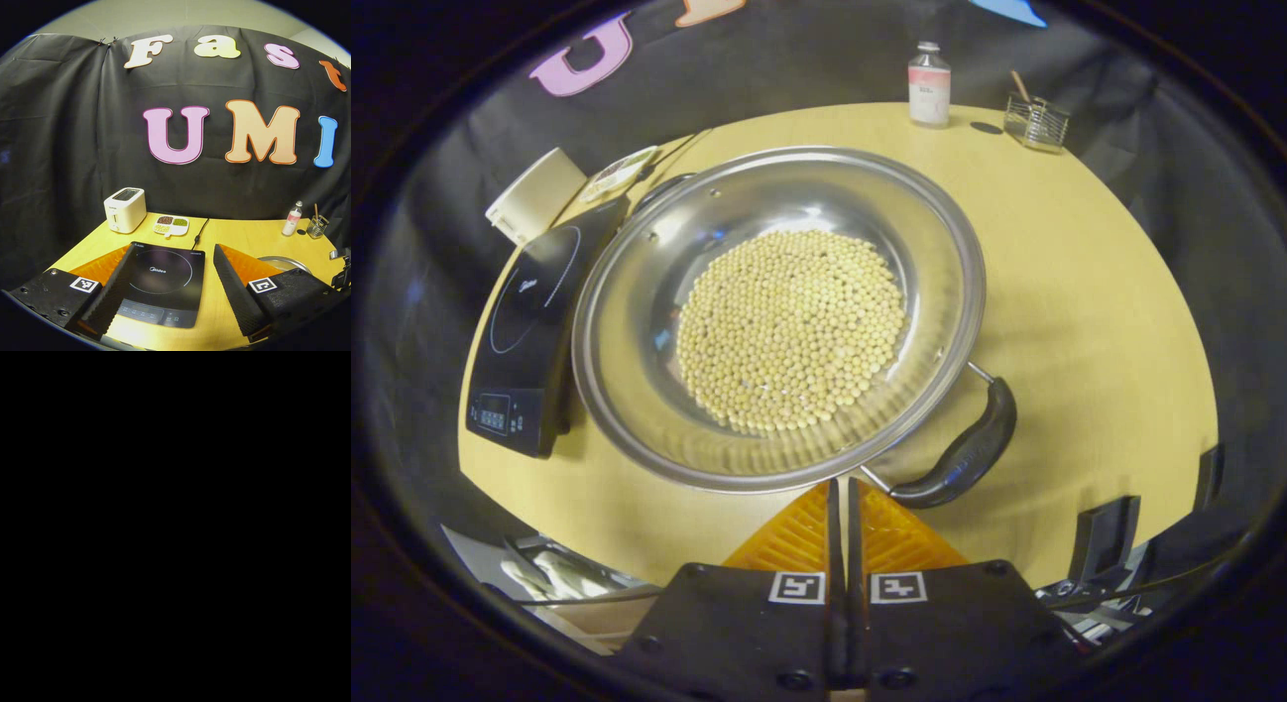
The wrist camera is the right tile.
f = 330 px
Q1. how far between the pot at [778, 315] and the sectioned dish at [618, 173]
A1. Close to 52.3 centimeters.

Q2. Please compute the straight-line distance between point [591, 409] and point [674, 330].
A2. approx 10.7 centimeters

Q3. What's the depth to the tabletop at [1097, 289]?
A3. Maybe 20.6 centimeters.

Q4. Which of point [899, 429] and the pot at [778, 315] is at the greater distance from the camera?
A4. The pot at [778, 315] is the farther one.

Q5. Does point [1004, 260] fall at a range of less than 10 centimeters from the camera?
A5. No.

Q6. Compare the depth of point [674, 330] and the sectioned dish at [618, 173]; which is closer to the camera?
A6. Should be point [674, 330].

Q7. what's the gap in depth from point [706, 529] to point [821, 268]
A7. About 6.0 centimeters.

